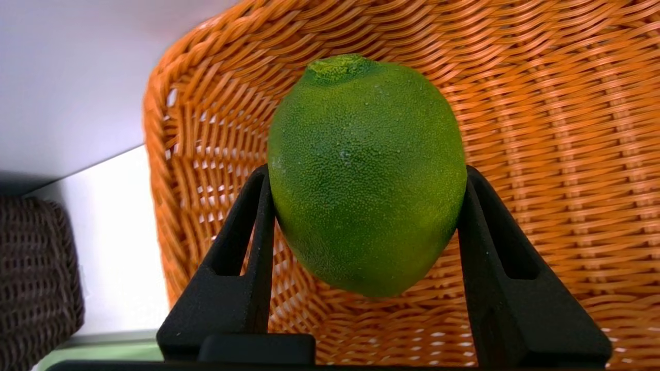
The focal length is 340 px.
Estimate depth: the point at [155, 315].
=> 28.4 centimeters
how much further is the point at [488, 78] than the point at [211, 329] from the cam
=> 10.4 centimeters
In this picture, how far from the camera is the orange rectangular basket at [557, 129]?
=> 16.2 centimeters
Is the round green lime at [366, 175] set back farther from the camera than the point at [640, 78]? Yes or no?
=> No
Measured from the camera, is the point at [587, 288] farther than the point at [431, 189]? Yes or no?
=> Yes
